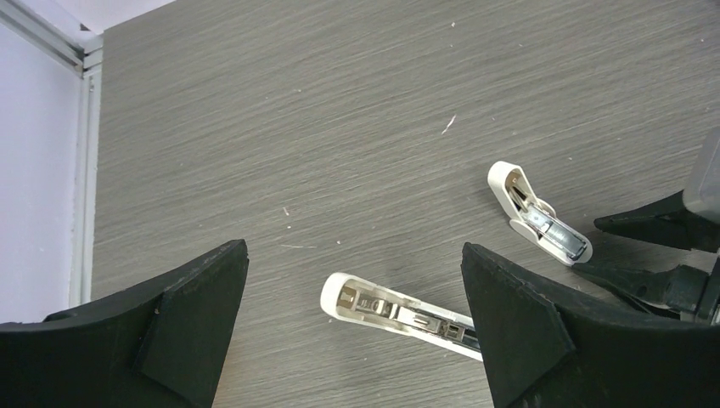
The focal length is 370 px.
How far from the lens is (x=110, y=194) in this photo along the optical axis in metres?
0.441

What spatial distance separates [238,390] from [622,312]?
0.340 m

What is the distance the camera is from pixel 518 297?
0.316ft

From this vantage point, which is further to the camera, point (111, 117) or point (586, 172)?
point (111, 117)

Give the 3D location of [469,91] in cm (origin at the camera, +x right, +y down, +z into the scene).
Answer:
(11.1, -11.6, 37.1)

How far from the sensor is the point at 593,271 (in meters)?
0.270

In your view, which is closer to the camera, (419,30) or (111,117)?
(419,30)

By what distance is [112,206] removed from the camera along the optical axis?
1.425ft

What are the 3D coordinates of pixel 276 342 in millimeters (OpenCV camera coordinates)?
(-78, 127, 339)

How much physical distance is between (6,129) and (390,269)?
19.90 inches

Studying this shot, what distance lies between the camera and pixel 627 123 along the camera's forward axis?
0.325m

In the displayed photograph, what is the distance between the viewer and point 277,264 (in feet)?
1.188

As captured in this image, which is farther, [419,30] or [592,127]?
[419,30]

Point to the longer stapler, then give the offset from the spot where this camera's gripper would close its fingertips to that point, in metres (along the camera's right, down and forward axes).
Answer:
[399, 310], offset (0.033, 0.061, 0.128)

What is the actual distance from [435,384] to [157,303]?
0.885ft

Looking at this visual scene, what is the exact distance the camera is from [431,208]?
343 millimetres

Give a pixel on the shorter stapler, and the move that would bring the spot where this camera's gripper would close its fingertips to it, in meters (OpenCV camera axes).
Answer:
(539, 217), offset (0.151, -0.009, 0.151)

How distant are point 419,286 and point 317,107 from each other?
223 mm

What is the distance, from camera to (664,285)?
20.2cm
